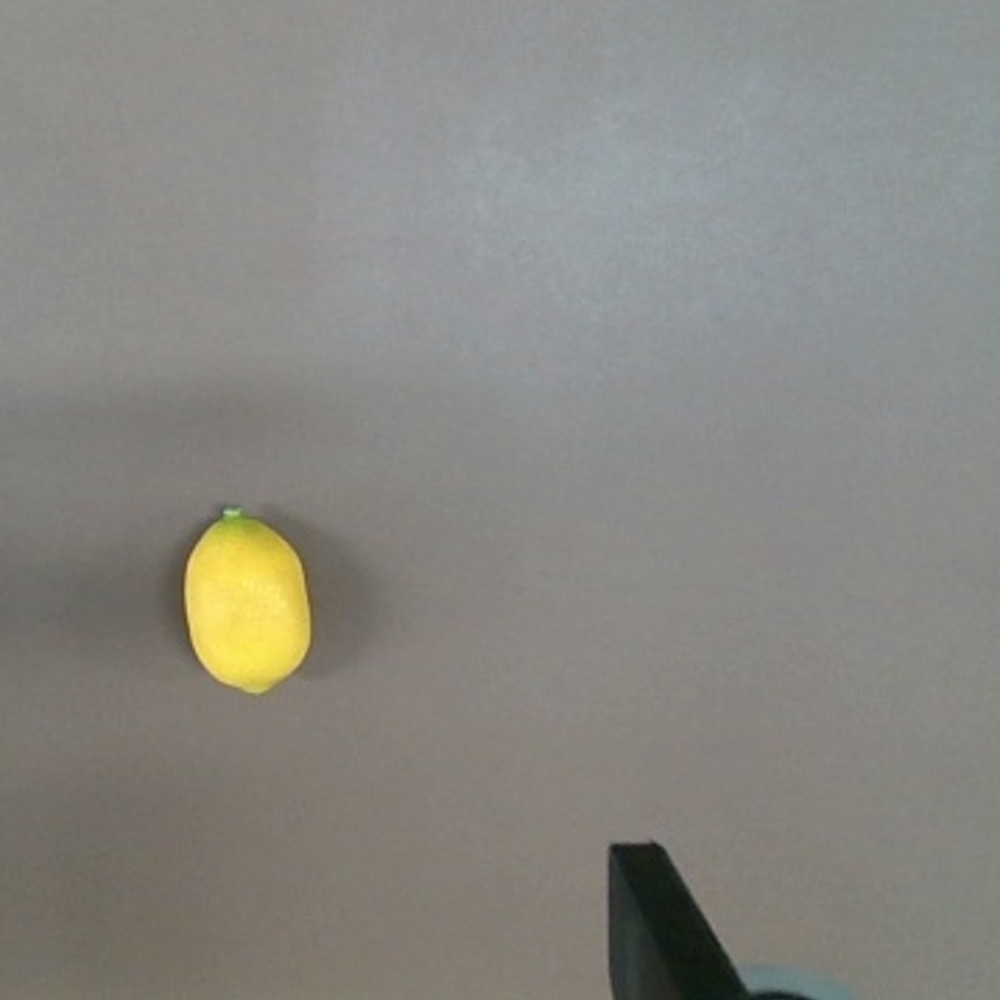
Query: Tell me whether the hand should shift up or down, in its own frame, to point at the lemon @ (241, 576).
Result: down
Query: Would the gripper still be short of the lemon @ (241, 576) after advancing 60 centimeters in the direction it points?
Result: no
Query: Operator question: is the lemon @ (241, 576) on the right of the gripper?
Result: no
